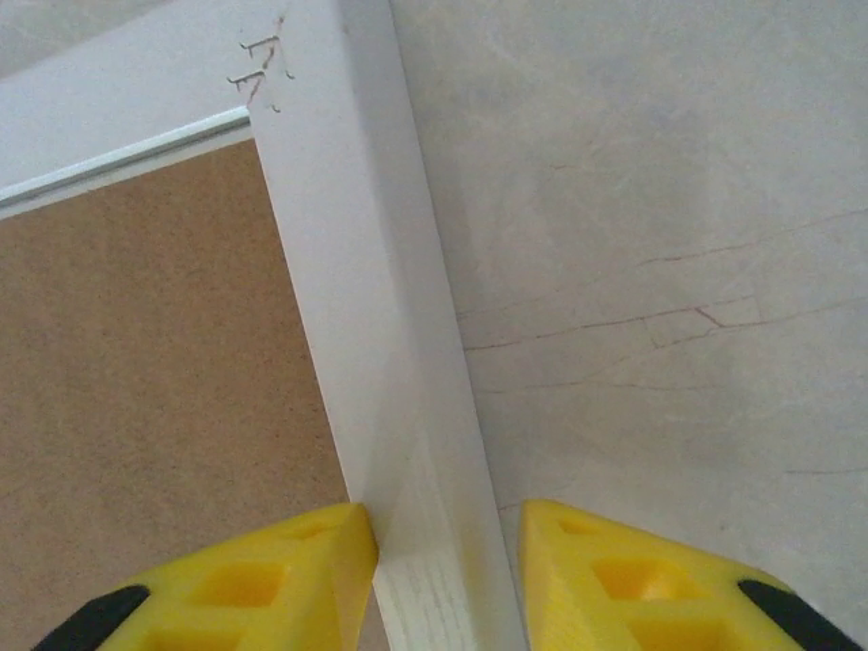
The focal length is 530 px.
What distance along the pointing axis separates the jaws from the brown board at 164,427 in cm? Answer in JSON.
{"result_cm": 4.1}
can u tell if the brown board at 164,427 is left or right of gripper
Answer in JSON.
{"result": "left"}
